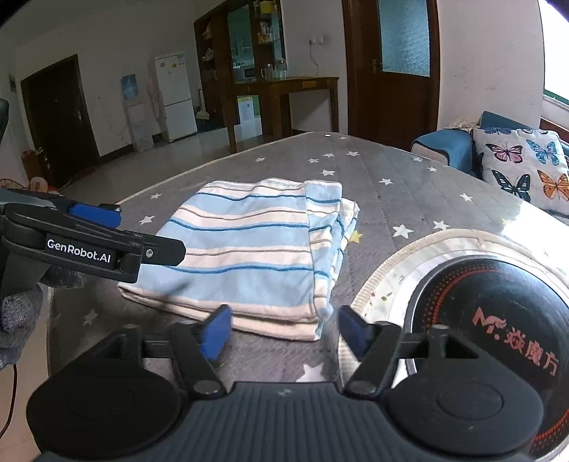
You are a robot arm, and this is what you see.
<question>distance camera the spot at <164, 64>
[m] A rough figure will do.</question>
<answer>2.88 metres</answer>
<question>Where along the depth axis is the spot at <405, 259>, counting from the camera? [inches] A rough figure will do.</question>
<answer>10 inches</answer>
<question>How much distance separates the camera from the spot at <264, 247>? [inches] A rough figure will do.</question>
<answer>9 inches</answer>
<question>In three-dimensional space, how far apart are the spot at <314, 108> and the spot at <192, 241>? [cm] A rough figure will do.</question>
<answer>251 centimetres</answer>
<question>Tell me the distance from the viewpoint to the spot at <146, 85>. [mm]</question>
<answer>3231 millimetres</answer>
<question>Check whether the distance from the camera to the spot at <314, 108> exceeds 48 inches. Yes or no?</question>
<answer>yes</answer>
